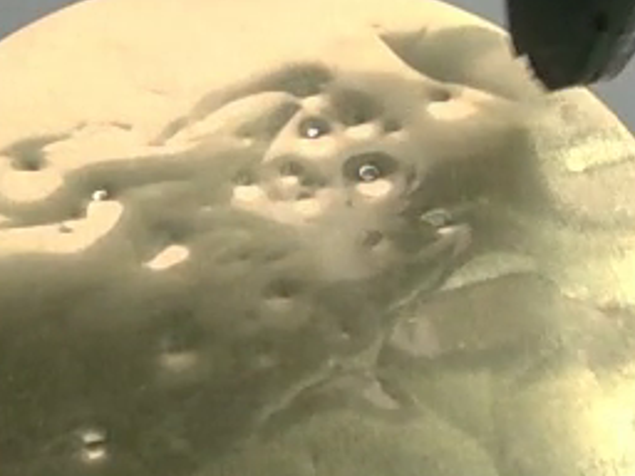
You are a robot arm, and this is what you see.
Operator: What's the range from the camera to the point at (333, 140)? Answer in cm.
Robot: ~9.6 cm
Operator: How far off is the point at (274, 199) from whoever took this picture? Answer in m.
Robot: ~0.091 m
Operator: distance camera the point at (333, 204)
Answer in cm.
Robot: ~9.1 cm
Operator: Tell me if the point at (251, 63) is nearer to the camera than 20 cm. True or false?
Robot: true
